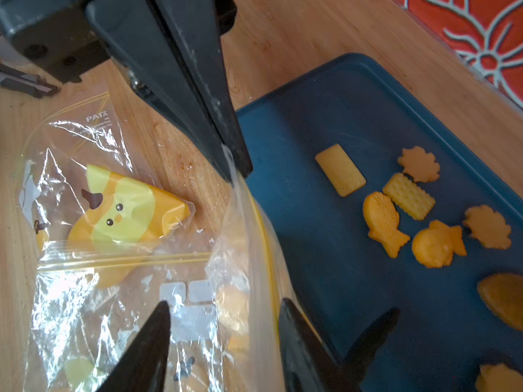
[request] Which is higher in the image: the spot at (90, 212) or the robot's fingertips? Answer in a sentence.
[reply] The spot at (90, 212) is higher in the image.
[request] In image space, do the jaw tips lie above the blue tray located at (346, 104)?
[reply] No.
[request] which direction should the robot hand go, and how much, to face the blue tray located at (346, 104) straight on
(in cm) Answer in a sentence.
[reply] To line the gripper up with the blue tray, it should move 16.5 cm right and 2.0 cm up.
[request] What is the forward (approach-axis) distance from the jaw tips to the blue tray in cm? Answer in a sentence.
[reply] The axial distance from the jaws to the blue tray is 28.0 cm.
